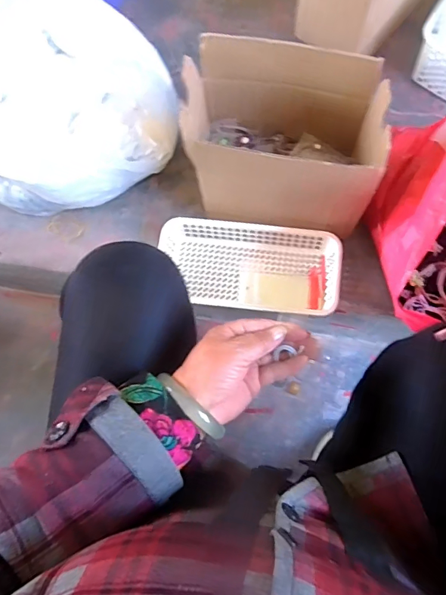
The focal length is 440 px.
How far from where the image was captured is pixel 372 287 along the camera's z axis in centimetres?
69.1

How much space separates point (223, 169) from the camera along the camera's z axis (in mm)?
565

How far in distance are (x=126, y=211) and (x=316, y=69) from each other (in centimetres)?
36.6

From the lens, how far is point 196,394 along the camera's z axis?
14.06 inches

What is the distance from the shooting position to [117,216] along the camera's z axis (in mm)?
751

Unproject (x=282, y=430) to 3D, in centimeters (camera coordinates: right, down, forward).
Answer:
(11.0, 24.8, 79.9)

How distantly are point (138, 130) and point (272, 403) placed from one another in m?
0.525

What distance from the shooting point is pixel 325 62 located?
0.544 m

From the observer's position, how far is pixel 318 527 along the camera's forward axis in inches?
12.53

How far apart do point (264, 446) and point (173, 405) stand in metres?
0.493

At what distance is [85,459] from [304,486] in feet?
0.567

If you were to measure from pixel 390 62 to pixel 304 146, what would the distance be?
31.1 cm

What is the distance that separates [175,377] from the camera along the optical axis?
0.374 metres

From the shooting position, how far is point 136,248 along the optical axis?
0.447 metres

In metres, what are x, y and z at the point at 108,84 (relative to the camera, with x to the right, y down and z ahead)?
(-0.170, -0.319, 0.683)

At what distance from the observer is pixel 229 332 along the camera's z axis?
39.1 centimetres

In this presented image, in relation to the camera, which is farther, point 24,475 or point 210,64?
point 210,64

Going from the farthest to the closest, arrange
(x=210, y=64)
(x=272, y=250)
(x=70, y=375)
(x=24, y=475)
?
(x=272, y=250), (x=210, y=64), (x=70, y=375), (x=24, y=475)

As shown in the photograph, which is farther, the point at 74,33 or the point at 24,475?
the point at 74,33

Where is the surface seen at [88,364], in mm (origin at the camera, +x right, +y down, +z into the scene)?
(-127, 64, 424)

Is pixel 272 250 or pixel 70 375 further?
pixel 272 250

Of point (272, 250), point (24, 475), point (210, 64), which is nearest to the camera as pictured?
point (24, 475)

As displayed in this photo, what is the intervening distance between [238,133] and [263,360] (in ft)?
1.333
